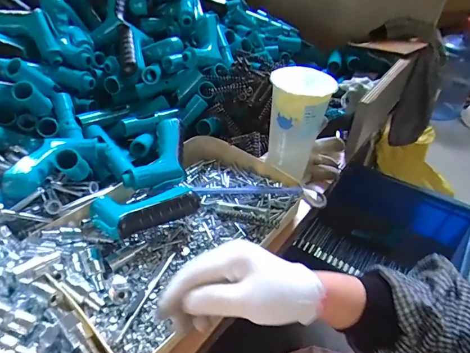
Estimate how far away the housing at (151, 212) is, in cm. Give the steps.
Endpoints: (91, 220), (199, 206)
Real span: about 13.8 cm
Apparent span = sqrt((199 - 91)^2 + (220 - 206)^2) = 109 px
Focal length: about 340 px
Depth = focal length * real span / apparent span = 340 * 13.8 / 109 = 43.0 cm
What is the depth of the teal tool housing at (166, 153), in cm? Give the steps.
Endpoints: (163, 120), (162, 184)
Real span: about 9.6 cm
Apparent span = sqrt((163 - 162)^2 + (184 - 120)^2) = 64 px
Depth = focal length * real span / apparent span = 340 * 9.6 / 64 = 51.0 cm
